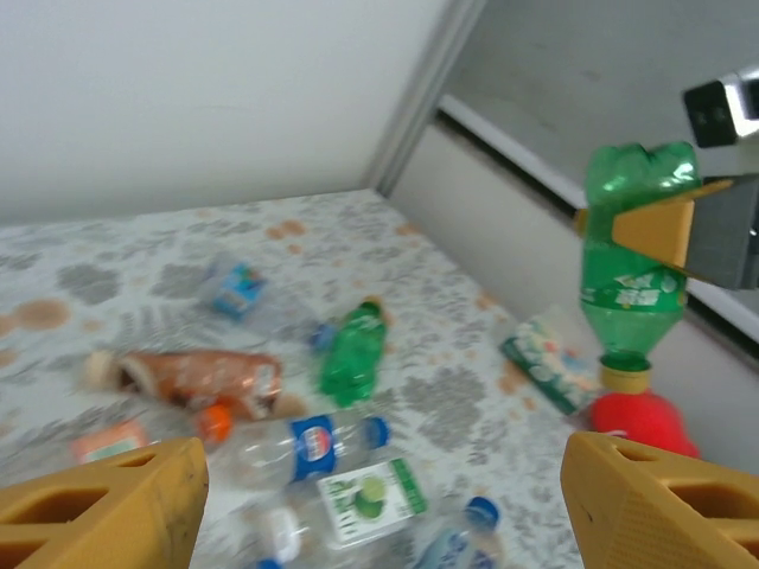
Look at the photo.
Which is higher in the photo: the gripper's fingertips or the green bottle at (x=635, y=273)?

the green bottle at (x=635, y=273)

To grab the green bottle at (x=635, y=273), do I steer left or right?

right

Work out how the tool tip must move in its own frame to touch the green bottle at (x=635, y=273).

right by 150mm, down by 40mm, forward by 183mm

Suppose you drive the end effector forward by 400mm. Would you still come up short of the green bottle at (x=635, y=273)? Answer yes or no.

no

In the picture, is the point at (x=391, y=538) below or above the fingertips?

below

